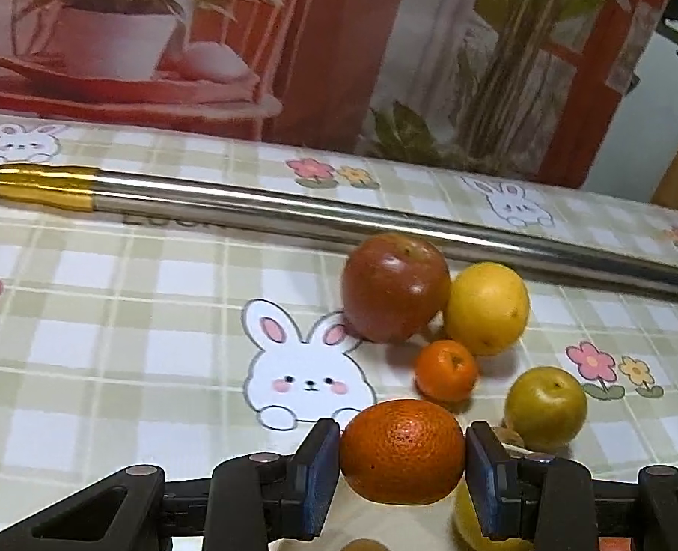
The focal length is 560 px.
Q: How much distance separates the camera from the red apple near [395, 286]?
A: Maybe 29.3 cm.
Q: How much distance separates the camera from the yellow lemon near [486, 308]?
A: Maybe 30.1 cm.
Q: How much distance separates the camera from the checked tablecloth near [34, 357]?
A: Maybe 25.2 cm.
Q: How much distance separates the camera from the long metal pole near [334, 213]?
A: Maybe 37.4 cm.
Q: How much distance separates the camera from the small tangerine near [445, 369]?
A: Maybe 28.4 cm.
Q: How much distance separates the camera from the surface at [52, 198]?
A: Maybe 33.7 cm.
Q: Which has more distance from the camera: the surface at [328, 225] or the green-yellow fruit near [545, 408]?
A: The more distant is the surface at [328, 225].
